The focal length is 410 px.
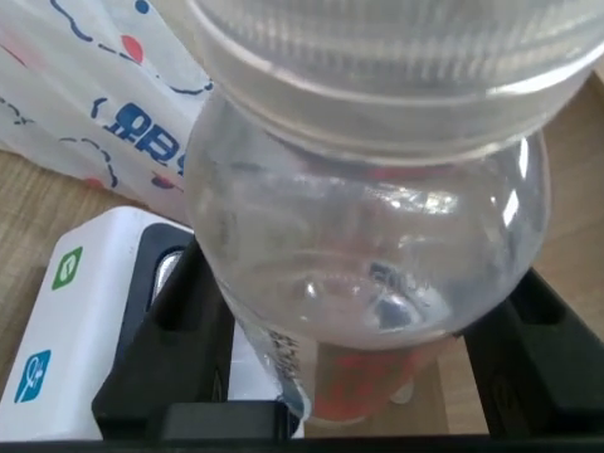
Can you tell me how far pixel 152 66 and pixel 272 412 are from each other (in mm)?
169

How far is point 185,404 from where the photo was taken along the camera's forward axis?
0.217 feet

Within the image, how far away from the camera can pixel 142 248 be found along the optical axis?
0.180 meters

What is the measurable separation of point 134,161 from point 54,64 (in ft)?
0.188

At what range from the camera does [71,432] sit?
13.3cm

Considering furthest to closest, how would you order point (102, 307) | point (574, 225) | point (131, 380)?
point (574, 225) → point (102, 307) → point (131, 380)

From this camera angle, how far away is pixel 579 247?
10.86 inches

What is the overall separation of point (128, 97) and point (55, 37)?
3.6 cm

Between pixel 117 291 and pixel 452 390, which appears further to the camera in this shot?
pixel 452 390

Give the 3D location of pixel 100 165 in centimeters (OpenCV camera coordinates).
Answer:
(-11.1, -3.3, 22.5)

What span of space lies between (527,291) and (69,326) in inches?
6.11

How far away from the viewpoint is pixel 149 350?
0.077 m

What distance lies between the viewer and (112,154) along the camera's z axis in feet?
0.714

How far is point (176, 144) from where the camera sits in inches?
8.31

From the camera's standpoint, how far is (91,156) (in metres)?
0.221

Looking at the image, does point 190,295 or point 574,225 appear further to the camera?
point 574,225

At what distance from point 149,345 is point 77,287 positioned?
4.29 inches

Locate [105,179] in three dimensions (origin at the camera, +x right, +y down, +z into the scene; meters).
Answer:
(-0.112, -0.027, 0.234)

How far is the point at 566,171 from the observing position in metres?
0.289

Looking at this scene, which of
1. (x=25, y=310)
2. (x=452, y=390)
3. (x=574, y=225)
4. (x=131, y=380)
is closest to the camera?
(x=131, y=380)

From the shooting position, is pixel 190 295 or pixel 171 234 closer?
pixel 190 295

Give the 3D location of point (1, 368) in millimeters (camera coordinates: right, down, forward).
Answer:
(-135, 64, 184)

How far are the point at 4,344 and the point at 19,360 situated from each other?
26 mm
